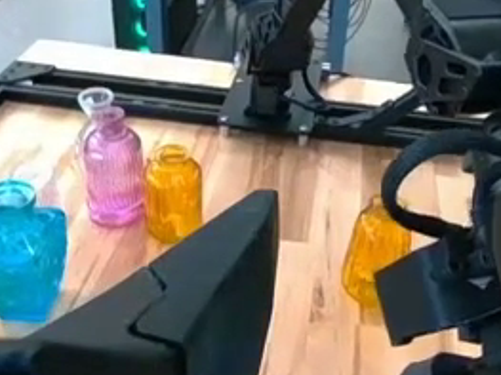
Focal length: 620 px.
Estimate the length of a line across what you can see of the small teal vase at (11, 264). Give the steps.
Actual size ~ 12.4 cm
Opposite edges: (4, 318), (23, 182)
Size in the image = sqrt((23 - 4)**2 + (318 - 182)**2) = 137 px
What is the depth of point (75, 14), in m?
3.131
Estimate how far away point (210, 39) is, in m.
2.576
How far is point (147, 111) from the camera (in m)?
0.849
